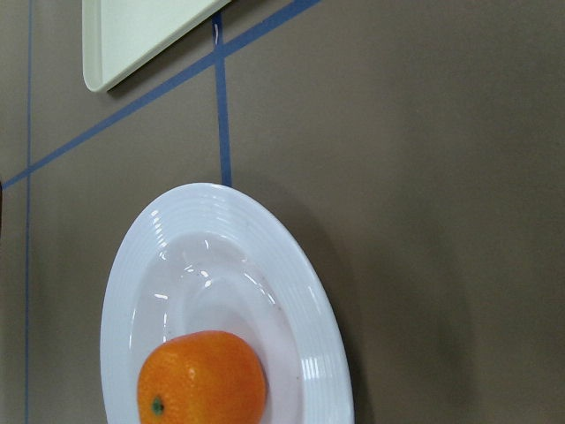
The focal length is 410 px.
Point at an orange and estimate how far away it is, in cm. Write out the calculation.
Position in the image: (203, 377)
Opposite edges: (139, 377), (263, 377)
Size in pixels = 263 - 139 = 124 px
Physical size ≈ 7.0 cm
Depth = focal length * physical size / size in pixels = 410 * 7.0 / 124 = 23.1 cm
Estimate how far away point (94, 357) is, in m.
0.41
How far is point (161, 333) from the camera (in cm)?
29.7
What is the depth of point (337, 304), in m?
0.22
